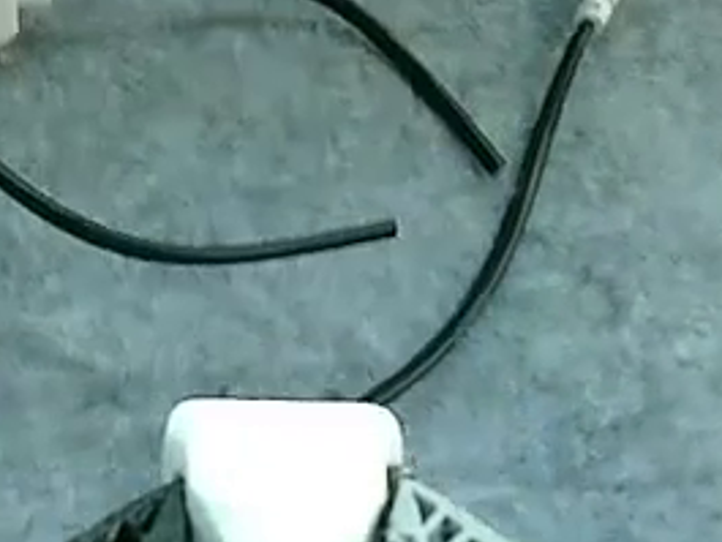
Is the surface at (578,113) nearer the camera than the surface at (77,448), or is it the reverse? The surface at (77,448)
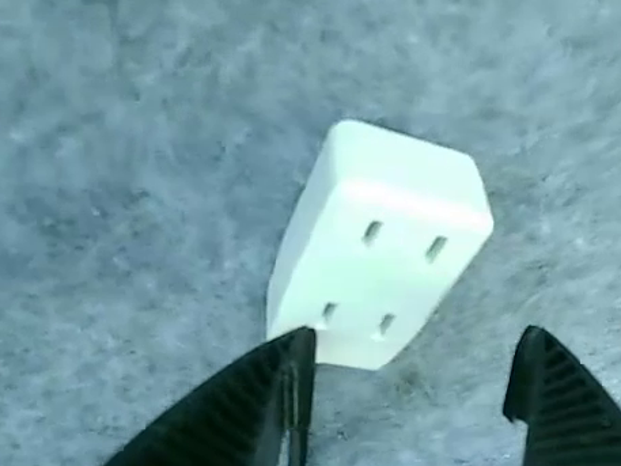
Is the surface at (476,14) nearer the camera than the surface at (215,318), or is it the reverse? The surface at (476,14)
